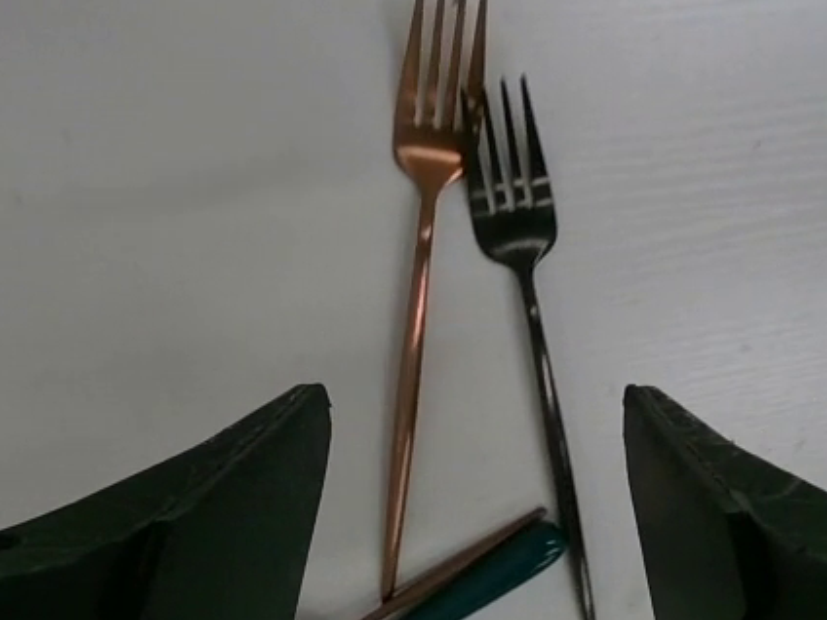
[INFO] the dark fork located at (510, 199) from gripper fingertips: 4.3 inches
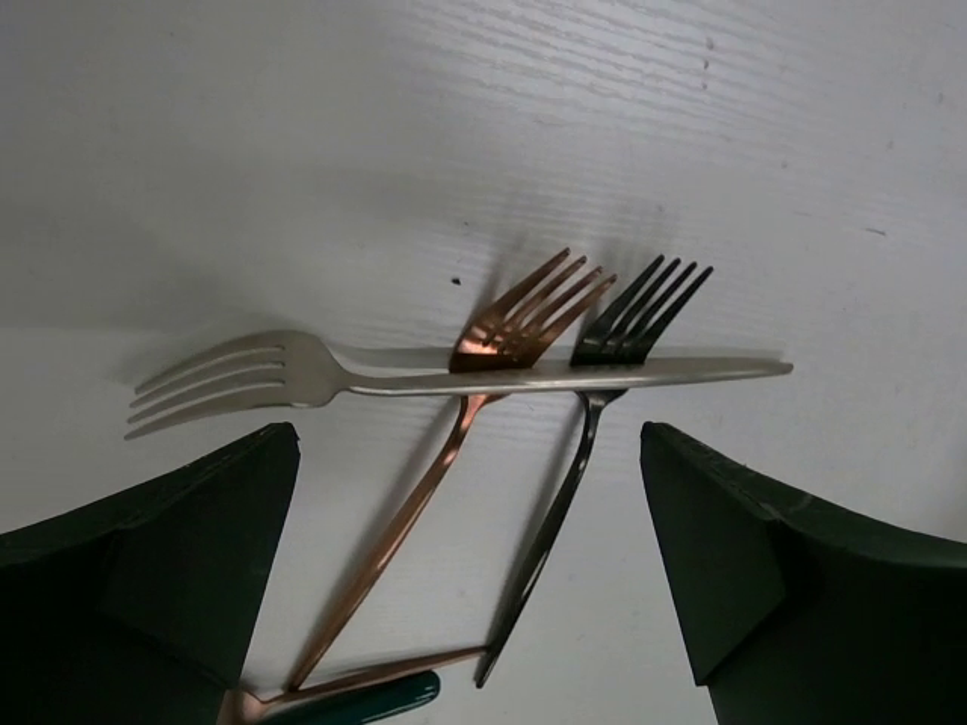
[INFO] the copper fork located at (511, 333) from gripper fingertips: 1.9 inches
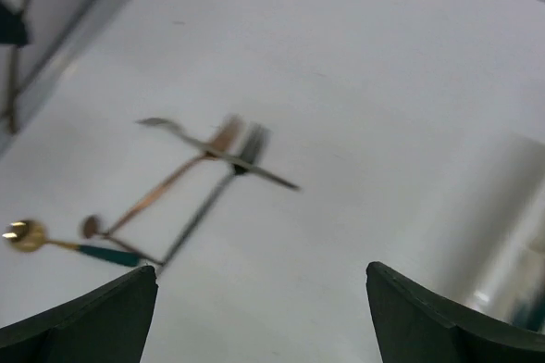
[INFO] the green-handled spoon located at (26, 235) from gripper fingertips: 16.3 inches
